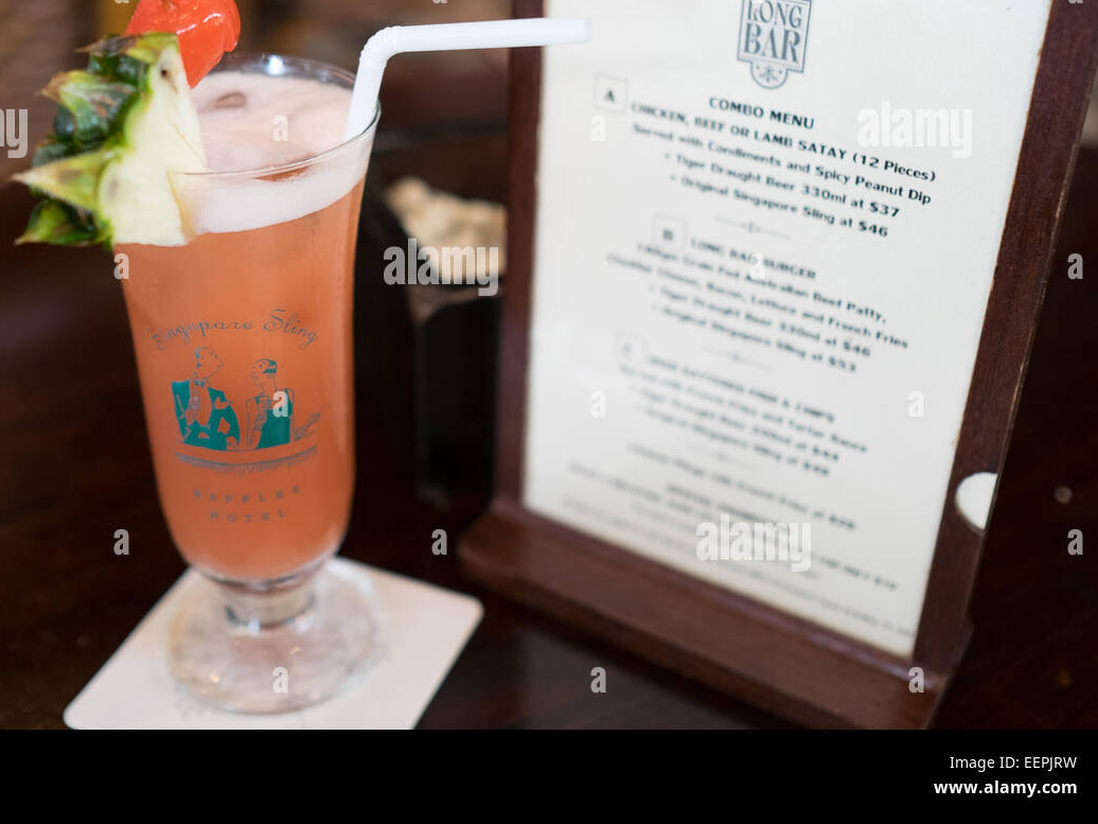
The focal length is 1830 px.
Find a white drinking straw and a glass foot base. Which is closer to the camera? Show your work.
White drinking straw: pixel (449, 40), depth ~ 49.9 cm
Glass foot base: pixel (276, 641), depth ~ 59.2 cm
Depths: 49.9 < 59.2
Closer to the camera: white drinking straw
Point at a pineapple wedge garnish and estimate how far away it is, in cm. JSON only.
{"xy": [116, 148], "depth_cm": 47.0}
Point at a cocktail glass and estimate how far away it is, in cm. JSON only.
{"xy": [260, 415], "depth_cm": 53.8}
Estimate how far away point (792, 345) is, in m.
0.541
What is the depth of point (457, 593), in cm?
60.4
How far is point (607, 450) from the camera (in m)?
0.596
